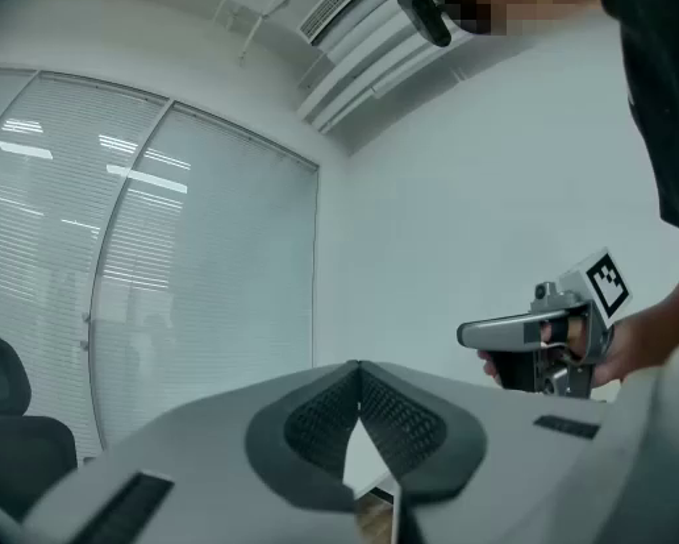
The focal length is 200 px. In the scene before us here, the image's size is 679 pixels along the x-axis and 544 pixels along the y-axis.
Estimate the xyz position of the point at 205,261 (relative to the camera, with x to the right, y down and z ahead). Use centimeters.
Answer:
(-62.1, -4.3, 83.9)

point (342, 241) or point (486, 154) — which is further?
point (342, 241)

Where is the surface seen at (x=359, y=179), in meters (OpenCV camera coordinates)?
(0.153, -0.718, 1.444)

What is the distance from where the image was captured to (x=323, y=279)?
123.2 cm

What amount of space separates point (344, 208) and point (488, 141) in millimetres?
1043

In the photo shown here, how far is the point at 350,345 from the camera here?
49.53 inches

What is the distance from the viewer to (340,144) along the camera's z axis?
155.1cm

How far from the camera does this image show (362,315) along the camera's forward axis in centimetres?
122.9

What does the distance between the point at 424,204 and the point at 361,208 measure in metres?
0.487

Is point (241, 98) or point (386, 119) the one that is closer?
point (241, 98)

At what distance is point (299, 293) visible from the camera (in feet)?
3.732

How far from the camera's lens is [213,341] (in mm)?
805

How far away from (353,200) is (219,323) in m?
1.194

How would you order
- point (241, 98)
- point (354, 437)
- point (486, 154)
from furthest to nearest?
point (241, 98), point (486, 154), point (354, 437)

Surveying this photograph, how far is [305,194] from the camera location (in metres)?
1.270

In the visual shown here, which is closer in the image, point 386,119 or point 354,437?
point 354,437

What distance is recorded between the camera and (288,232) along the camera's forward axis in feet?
3.770

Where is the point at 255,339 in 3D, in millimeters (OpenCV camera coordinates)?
(-416, 335, 936)

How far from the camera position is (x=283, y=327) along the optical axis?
1043 millimetres

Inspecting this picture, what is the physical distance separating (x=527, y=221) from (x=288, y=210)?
4.120ft

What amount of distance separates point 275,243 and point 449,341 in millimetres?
1033

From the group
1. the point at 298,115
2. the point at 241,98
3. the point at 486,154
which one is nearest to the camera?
the point at 486,154

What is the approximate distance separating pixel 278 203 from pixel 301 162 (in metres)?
0.404
